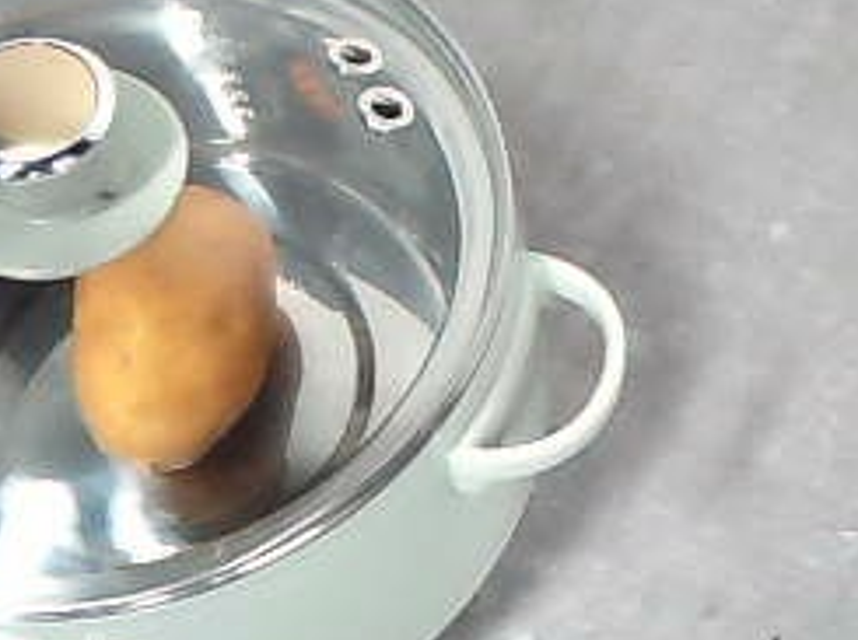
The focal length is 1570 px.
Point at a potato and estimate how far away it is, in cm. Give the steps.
Position in the image: (173, 320)
Edge pixels: (75, 328), (278, 328)
Apparent span = 278 - 75 = 203 px
Real span ≈ 6.1 cm
Distance = focal length · real span / apparent span = 1570 · 6.1 / 203 = 47.2 cm
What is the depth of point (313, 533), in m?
0.407
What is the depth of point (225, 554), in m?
0.406
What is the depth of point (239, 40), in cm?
49.1
